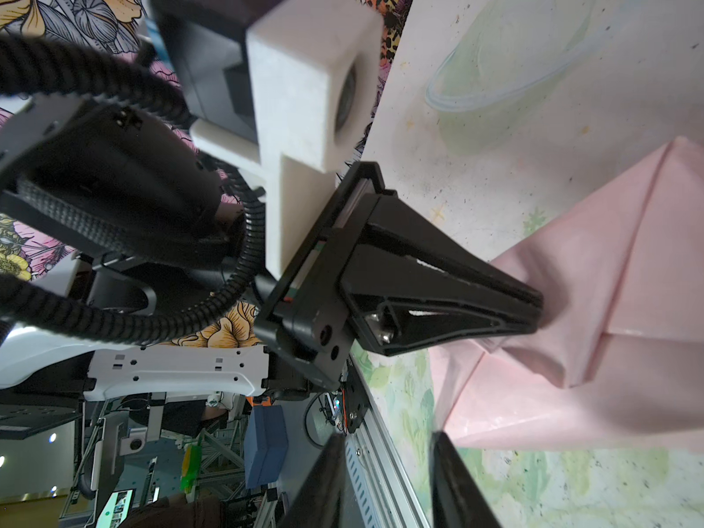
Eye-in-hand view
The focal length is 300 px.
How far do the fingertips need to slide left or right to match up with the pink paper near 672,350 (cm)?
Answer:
8.5 cm to the right
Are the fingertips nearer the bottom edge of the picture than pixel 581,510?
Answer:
no
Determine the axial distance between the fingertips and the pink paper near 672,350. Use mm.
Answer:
approx. 6 mm
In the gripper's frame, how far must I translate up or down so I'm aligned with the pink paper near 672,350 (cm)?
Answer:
3.1 cm up
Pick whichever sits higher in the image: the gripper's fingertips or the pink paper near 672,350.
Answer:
the pink paper near 672,350
